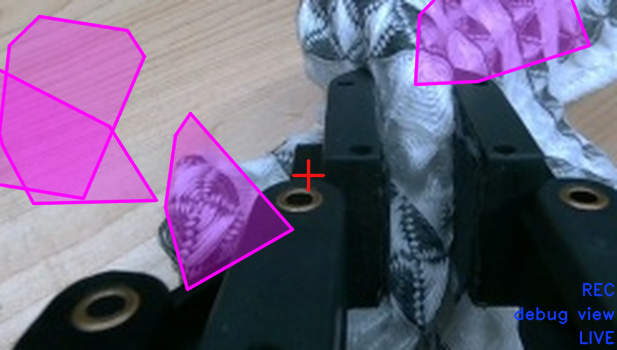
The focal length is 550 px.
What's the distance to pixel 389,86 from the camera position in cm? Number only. 10.2
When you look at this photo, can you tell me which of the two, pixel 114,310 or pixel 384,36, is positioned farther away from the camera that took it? pixel 384,36
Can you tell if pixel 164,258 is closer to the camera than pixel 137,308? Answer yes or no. No
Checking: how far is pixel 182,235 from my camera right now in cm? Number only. 10.3
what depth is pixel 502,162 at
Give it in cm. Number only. 7.8
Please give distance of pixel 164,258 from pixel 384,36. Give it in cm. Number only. 10.8
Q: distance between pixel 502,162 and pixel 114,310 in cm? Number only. 5.4
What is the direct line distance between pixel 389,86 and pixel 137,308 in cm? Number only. 6.0
